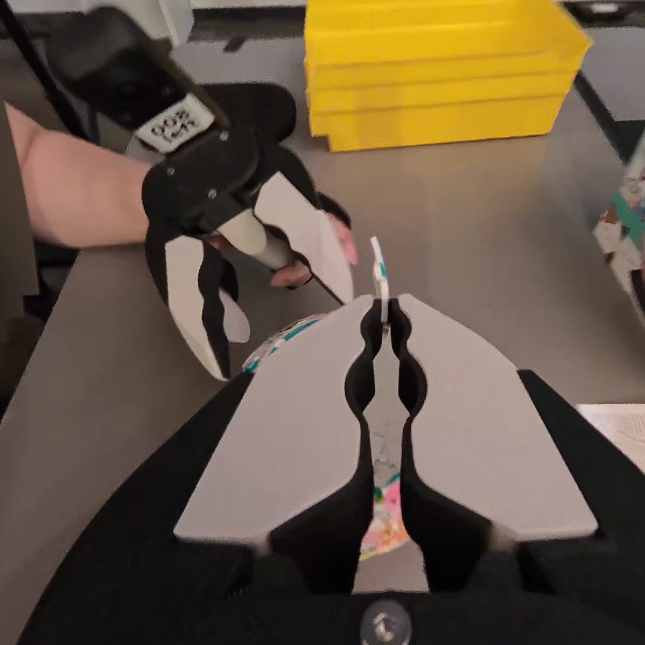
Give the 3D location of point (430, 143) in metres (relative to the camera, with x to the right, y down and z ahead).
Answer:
(0.133, -0.212, 0.497)

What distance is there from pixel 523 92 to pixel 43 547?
565 millimetres

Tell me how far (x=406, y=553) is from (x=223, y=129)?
28.6 cm

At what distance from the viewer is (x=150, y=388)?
0.355 metres

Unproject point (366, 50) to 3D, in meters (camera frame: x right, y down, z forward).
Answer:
(0.068, -0.370, 0.588)

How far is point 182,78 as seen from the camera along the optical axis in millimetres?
247

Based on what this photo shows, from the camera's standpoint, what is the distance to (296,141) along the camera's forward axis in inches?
21.03

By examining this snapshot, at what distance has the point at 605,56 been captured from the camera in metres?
0.591

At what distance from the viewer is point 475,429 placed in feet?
0.254

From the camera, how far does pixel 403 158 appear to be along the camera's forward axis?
0.492 meters

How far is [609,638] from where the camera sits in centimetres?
4.4

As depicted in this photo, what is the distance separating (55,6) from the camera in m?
2.492

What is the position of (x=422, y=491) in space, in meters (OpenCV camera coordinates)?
(0.017, 0.027, 0.068)

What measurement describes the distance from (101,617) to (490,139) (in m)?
0.559

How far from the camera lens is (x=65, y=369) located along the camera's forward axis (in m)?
0.376
